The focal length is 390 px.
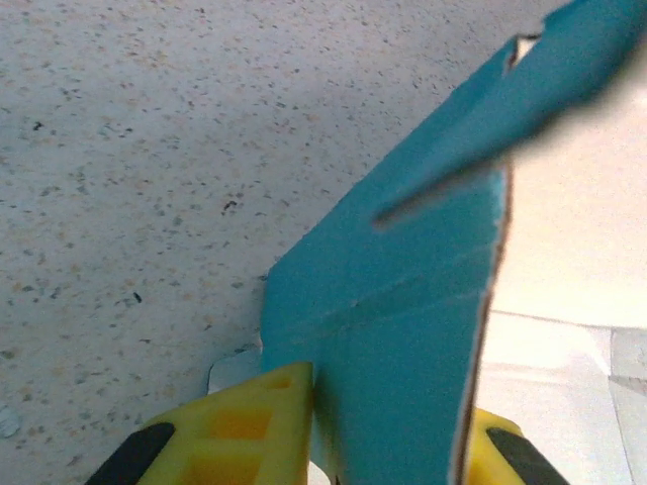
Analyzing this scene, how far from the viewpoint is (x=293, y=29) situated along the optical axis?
0.23 m

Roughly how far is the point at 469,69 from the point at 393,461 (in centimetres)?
29.0

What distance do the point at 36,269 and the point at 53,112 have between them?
0.07m

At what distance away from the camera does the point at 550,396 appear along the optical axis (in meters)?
0.21

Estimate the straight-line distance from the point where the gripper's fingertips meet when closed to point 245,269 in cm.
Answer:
7.9

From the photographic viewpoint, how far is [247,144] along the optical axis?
7.25 inches

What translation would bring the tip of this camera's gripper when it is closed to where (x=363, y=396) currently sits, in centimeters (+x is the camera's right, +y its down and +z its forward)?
(0.6, -0.6, -2.1)

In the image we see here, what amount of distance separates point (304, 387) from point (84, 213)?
0.380 ft

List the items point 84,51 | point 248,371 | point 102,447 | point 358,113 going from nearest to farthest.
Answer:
point 102,447 → point 248,371 → point 84,51 → point 358,113

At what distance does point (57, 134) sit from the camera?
152 mm

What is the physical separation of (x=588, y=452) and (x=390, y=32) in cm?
27.3

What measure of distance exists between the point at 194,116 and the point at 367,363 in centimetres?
14.8

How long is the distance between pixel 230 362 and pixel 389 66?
20.1cm

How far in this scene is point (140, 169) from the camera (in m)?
0.16

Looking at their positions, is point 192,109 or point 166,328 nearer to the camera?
point 166,328

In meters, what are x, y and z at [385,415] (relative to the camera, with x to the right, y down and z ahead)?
(0.010, 0.028, 0.063)

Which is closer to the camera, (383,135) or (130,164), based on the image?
(130,164)

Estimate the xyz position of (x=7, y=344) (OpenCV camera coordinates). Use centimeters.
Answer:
(-9.9, 3.2, 12.2)

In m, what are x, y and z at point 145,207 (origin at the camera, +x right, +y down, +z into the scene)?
(-0.070, -0.014, 0.155)

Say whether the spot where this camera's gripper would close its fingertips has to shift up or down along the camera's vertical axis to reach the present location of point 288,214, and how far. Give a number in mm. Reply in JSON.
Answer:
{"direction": "up", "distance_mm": 47}

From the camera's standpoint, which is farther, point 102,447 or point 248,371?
point 248,371

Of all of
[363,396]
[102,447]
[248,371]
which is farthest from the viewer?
[248,371]

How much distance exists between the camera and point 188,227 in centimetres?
15.9

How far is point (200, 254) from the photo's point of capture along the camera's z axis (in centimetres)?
15.6

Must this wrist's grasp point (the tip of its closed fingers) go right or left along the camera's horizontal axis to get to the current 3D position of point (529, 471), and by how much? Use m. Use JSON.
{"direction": "right", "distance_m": 0.026}

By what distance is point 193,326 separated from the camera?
0.14m

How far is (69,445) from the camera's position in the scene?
0.12m
